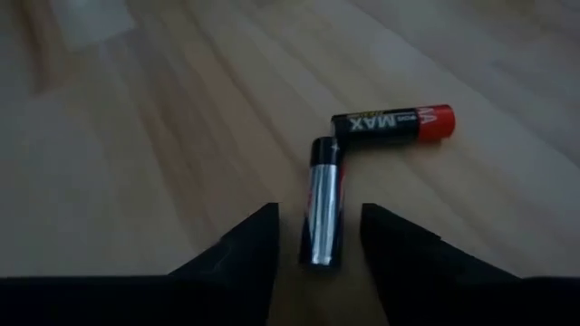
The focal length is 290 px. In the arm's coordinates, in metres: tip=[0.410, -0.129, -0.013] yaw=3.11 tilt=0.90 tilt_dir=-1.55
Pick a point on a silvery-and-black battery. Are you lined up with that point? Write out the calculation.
Silvery-and-black battery: pixel (325, 210)
Where the gripper would land if lowered straight down: (321, 214)
Offset right in the image ≈ 0.001 m
Offset up in the image ≈ -0.003 m
Image right, in the arm's axes = (cos(yaw), sin(yaw)) = (cos(3.11), sin(3.11)) = (-1.000, 0.032)
Image up, in the arm's axes = (-sin(yaw), cos(yaw)) = (-0.032, -1.000)
Move = offset right · image right + offset up · image up = 0.001 · (-1.000, 0.032) + (-0.003) · (-0.032, -1.000) = (-0.001, 0.003) m
Target = tip + move = (0.410, -0.129) + (-0.001, 0.003) = (0.409, -0.126) m
Length of the move = √((-0.001)² + 0.003²) = 0.003 m
Lined up (within 0.02 m)? 0.003 < 0.02, so yes
